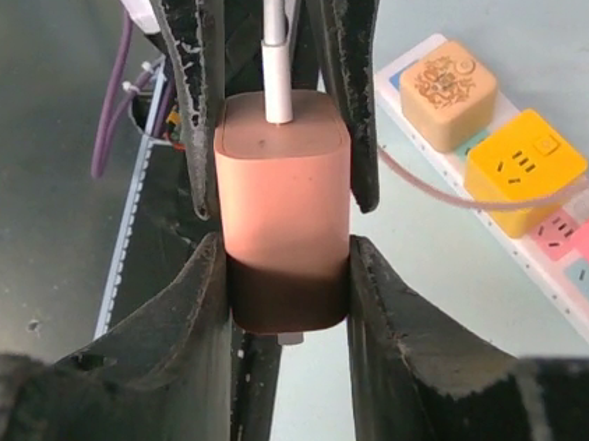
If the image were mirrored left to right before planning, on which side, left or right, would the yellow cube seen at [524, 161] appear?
left
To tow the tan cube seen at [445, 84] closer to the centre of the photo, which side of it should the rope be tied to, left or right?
left
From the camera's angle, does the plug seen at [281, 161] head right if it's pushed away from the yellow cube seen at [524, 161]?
no
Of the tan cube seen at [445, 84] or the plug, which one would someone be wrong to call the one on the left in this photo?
the tan cube
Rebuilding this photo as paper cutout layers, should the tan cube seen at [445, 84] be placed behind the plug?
yes
